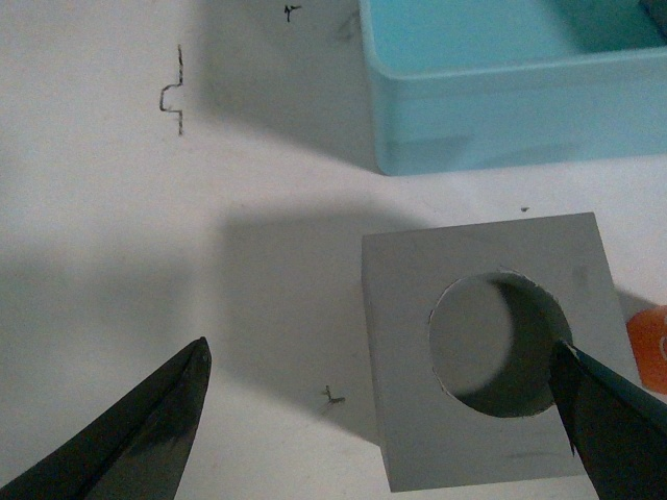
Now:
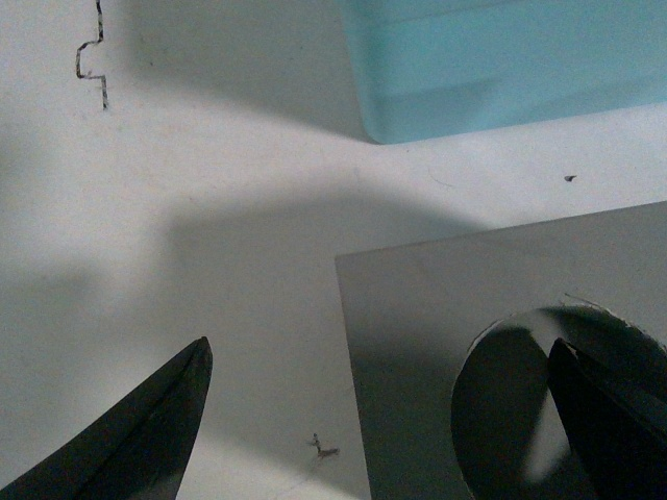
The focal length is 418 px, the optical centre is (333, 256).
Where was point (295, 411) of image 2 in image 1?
[313, 369]
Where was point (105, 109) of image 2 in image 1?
[180, 135]
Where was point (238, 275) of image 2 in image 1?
[275, 265]
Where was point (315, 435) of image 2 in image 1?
[327, 387]
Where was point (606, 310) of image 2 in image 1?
[524, 276]
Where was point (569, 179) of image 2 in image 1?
[524, 210]
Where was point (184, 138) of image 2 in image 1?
[240, 160]
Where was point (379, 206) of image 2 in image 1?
[385, 221]
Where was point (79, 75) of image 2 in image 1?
[162, 109]
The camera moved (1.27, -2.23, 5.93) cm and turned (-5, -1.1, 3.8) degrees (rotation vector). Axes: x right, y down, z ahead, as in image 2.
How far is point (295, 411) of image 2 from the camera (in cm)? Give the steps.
Same point in image 1: (313, 369)
Lens distortion: small
Corrected for the turn = (313, 369) rotated by (5, 1.1, -3.8) degrees = (328, 331)
Parallax in y = 331 − 411 = -80 px
Pixels from centre = 331 − 256 = 75 px
Depth = (focal length × move down − pixels from centre × move ahead) ÷ parallax = (418 × (-2.23) − 75 × 5.93) ÷ (-80) = (-932.14 − 444.75) ÷ (-80) = -1376.89 ÷ (-80) = 17.2 cm
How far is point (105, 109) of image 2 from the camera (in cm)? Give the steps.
Same point in image 1: (180, 135)
Lens distortion: small
Corrected for the turn = (180, 135) rotated by (5, 1.1, -3.8) degrees = (176, 106)
Parallax in x = 176 − 105 = 71 px
Pixels from centre = 176 − 333 = -157 px
Depth = (focal length × move right − pixels from centre × move ahead) ÷ parallax = (418 × 1.27 − (-157) × 5.93) ÷ 71 = (530.86 − (-931.01)) ÷ 71 = 1461.87 ÷ 71 = 20.6 cm
